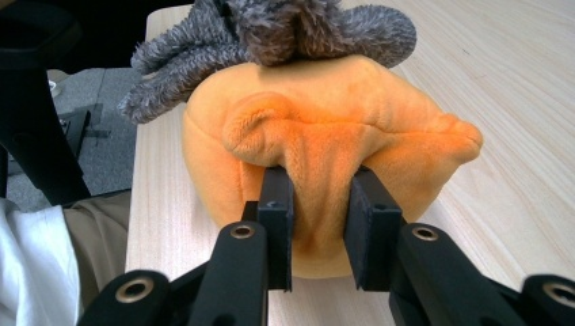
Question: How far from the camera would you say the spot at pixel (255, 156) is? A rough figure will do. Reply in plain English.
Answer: In this image, the depth of the spot at pixel (255, 156) is roughly 3 inches.

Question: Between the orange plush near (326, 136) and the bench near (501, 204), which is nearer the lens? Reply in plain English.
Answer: Of the bench near (501, 204) and the orange plush near (326, 136), the one in front from the camera's view is the orange plush.

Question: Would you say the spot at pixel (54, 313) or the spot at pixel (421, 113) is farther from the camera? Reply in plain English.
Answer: In terms of distance to the camera, between the spot at pixel (54, 313) and the spot at pixel (421, 113) the larger belongs to the spot at pixel (54, 313).

